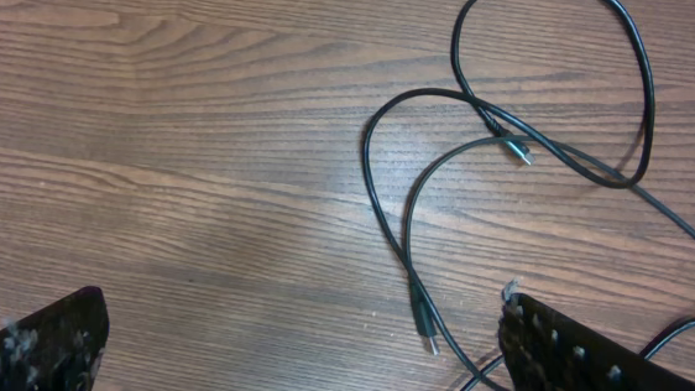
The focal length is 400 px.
In this wrist-cam shot, should you move up or down to point straight at the small plug at pixel (424, 324)?
Down, in the image.
How far does the TCP still need to travel forward to reach the level of the small plug at pixel (424, 324)?
The small plug at pixel (424, 324): 5.6 in.
Q: lateral offset of the small plug at pixel (424, 324) from the end effector's fingertips.
Close to 3.3 in right.
